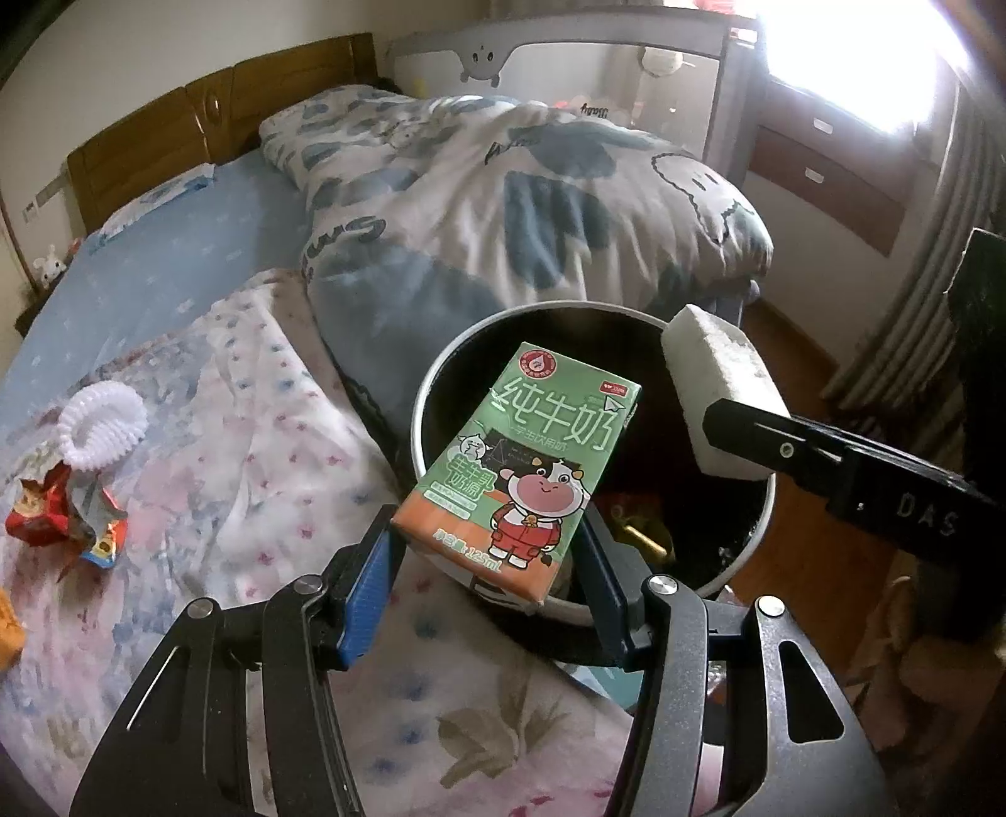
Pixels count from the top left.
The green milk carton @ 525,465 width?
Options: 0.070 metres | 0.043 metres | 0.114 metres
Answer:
0.043 metres
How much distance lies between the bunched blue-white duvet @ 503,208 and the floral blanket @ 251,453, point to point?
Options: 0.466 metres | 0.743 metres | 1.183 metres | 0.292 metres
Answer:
0.292 metres
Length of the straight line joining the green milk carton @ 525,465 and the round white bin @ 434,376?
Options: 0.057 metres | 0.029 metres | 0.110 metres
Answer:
0.110 metres
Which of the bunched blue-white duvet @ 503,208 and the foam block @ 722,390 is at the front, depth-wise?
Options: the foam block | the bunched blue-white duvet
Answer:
the foam block
